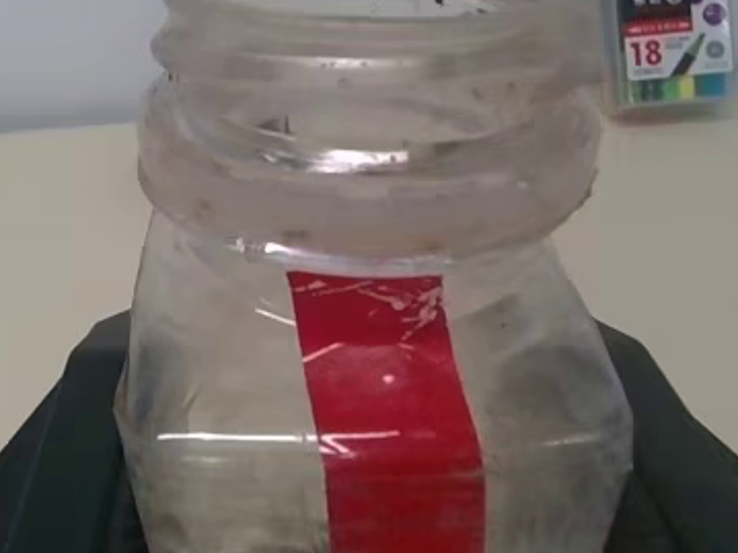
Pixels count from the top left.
Estimate the camera's range to the surface at 79,420. Use millimetres. roughly 68 mm
How far does the camera sit from the surface at 683,7? Use millimetres. roughly 504 mm
distance from camera to the surface at 159,535? Use millimetres. roughly 64 mm
Depth estimate for the surface at 443,551, please. Use millimetres. roughly 63 mm
Tell me how far into the scene the surface at 654,54 sits, measured from the camera. Use millimetres. roughly 506 mm
More than 90 mm between the camera and the surface at 364,377? Write 1 for yes and 0 for no. 0
Using depth, how far is the surface at 159,535 from the surface at 436,354? Use millimetres. roughly 26 mm
